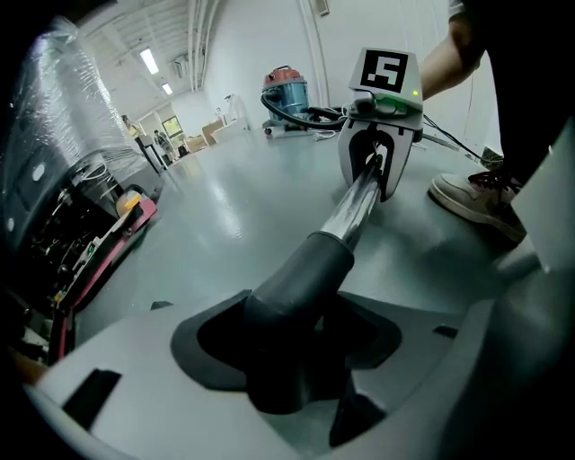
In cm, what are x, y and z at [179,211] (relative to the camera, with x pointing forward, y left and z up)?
(36.6, 34.8, 4.9)

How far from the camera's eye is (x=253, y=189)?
1.131ft

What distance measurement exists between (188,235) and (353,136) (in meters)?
0.369

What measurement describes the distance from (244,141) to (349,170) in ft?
3.581

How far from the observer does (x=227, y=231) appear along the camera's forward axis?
0.249 metres

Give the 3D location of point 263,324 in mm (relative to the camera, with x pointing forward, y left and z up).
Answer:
(74, 15, -62)

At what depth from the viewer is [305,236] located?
20.5cm

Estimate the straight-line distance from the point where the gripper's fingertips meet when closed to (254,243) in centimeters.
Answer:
12.4

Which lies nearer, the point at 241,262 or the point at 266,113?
the point at 241,262

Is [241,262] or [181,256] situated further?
[181,256]

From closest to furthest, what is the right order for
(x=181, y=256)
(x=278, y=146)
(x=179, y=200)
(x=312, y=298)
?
(x=312, y=298)
(x=181, y=256)
(x=179, y=200)
(x=278, y=146)

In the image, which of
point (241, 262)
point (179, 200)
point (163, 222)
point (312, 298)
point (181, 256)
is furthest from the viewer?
point (179, 200)

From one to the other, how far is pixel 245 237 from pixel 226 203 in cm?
14.9

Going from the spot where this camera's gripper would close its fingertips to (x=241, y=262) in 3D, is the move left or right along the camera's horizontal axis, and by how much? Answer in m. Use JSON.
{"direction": "left", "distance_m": 0.078}

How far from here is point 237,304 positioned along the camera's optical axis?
8.4 cm

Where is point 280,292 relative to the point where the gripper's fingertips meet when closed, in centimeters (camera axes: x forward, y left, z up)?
(-2.6, 1.2, 1.0)

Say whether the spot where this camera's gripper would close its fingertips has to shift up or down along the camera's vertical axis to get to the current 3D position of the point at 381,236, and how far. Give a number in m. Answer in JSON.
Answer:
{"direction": "up", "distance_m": 0.039}

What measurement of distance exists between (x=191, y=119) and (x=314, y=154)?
6194mm

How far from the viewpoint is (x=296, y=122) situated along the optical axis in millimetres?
608

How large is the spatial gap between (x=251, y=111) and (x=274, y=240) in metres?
2.777

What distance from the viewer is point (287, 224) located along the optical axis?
0.756ft

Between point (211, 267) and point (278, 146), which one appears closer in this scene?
point (211, 267)

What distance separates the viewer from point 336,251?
102 mm

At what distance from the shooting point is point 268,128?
91.2 cm

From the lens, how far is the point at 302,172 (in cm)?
35.8

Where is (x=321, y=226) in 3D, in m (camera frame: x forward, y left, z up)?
(0.212, -0.054, 0.000)

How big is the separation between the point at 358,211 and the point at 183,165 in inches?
58.21
